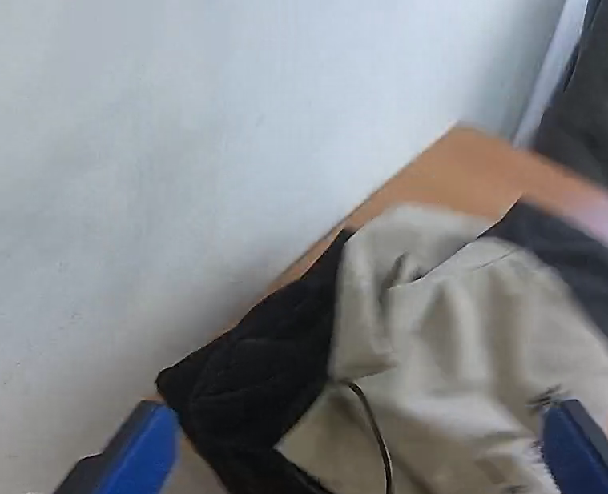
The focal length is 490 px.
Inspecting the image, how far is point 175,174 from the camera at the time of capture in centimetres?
40.4

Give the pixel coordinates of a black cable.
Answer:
(389,476)

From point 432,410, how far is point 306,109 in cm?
32.9

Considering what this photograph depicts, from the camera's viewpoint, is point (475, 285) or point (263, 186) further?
point (263, 186)

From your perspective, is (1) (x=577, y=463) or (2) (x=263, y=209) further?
(2) (x=263, y=209)

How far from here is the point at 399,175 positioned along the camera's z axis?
731 millimetres

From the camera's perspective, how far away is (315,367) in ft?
1.151

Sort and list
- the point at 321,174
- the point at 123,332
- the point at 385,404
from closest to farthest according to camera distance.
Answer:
1. the point at 385,404
2. the point at 123,332
3. the point at 321,174

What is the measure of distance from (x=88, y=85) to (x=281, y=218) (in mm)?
314

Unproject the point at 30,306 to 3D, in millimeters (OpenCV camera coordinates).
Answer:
(-214, 42, 339)

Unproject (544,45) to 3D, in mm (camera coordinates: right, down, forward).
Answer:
(610, -540, 1103)

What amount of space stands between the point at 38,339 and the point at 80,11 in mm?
253

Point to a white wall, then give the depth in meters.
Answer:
(64, 63), 0.269 meters

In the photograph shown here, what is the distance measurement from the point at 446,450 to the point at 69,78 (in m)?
0.349

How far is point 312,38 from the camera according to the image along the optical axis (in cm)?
44.6

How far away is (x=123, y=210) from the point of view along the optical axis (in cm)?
37.8

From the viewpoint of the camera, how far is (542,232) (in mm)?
428

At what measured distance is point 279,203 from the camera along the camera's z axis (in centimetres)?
55.6

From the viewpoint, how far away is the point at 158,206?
407 millimetres
